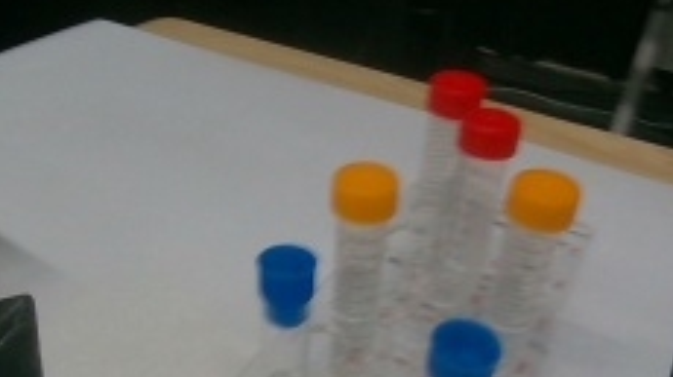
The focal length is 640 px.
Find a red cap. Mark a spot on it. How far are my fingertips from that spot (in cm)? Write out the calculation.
Where the fingertips would meet: pixel (336, 319), depth: about 11.2 cm
Red cap: pixel (457, 86), depth: about 23.5 cm
Forward = object depth - fingertip depth = 23.5 - 11.2 = 12.3 cm
Right of the fingertips: about 5.5 cm
Down from the fingertips: about -7.9 cm
Straight-line distance = sqrt(forward^2 + right^2 + down^2) = sqrt(12.3^2 + 5.5^2 + (-7.9)^2) = 15.6 cm
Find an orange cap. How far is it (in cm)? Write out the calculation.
Pixel: (361, 194)
Opposite edges: (332, 192), (396, 192)
Apparent size = 396 - 332 = 64 px
Real size: about 1.9 cm
Depth = focal length * real size / apparent size = 640 * 1.9 / 64 = 19.0 cm
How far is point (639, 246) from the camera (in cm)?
37.1
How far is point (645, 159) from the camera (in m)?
0.487
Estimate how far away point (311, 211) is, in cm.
39.9
